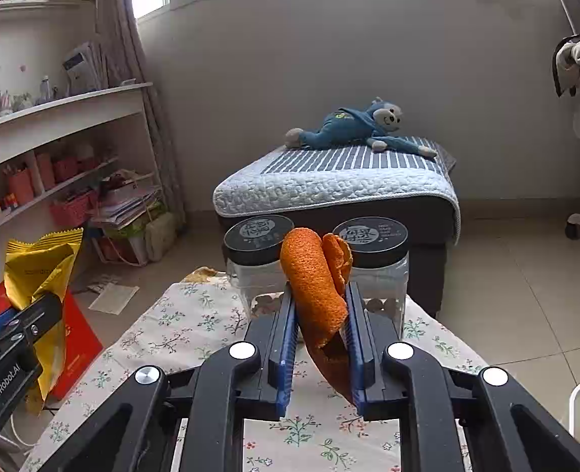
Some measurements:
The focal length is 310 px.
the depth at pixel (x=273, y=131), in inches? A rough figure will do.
approx. 48 in
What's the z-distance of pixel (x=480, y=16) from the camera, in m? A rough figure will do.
approx. 0.77 m
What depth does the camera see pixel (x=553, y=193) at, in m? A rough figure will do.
approx. 0.99 m
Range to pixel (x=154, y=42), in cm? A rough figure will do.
approx. 113 cm
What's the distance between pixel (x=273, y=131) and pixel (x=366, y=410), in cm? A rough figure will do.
approx. 123 cm
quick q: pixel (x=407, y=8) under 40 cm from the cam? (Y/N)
N
